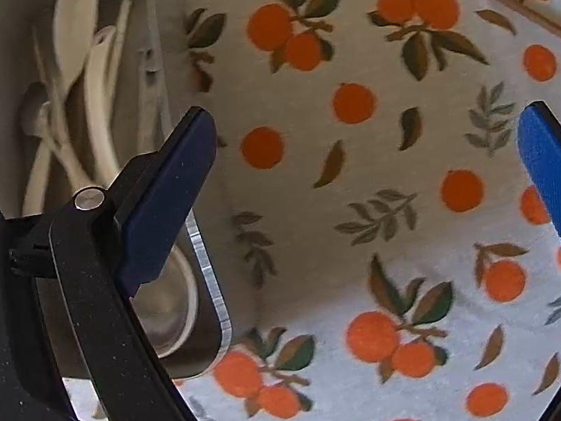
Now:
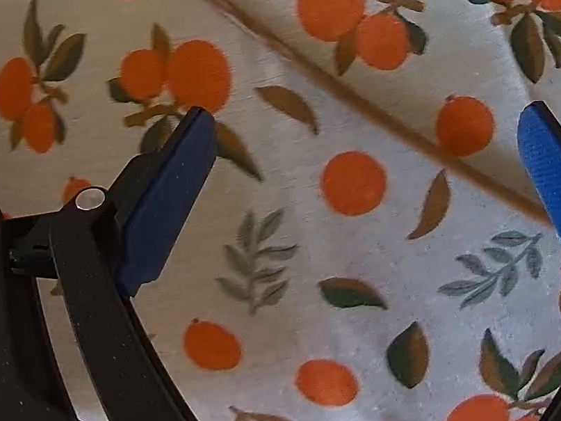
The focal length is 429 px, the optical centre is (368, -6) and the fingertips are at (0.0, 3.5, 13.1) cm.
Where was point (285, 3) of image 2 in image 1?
out of view
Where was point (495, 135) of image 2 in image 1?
out of view
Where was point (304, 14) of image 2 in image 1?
out of view
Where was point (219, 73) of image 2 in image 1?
[450, 4]
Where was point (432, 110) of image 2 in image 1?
out of view
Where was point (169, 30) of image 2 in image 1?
out of view
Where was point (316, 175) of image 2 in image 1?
[519, 59]
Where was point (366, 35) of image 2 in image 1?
out of view
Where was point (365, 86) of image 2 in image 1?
[536, 8]
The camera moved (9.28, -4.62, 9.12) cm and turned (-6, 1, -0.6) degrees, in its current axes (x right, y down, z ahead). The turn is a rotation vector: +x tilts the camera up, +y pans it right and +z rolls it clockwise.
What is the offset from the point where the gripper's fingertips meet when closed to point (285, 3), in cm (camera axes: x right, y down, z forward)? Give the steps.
In image 1: out of view, so can't triangulate
Depth ≈ 15.3 cm
Right of the camera = (x − centre x) × depth / focal length = (285 − 368) × 15.3 / 429 = -3.0 cm
Down from the camera = (y − centre y) × depth / focal length = (3 − (-6)) × 15.3 / 429 = 0.3 cm
Offset = (right, down, depth) − fingertips = (-3.0, 0.3, 15.3) − (0.0, 3.5, 13.1) = (-3.0, -3.2, 2.2) cm
Is that point where the fingertips would close? no
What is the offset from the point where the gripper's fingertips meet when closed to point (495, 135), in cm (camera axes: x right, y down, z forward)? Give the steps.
In image 1: out of view, so can't triangulate
Depth ≈ 13.7 cm
Right of the camera ≈ 4.3 cm
Down from the camera ≈ 4.8 cm
Offset = (right, down, depth) − fingertips = (4.3, 4.8, 13.7) − (0.0, 3.5, 13.1) = (4.3, 1.3, 0.6) cm
Is that point where the fingertips would close? maybe
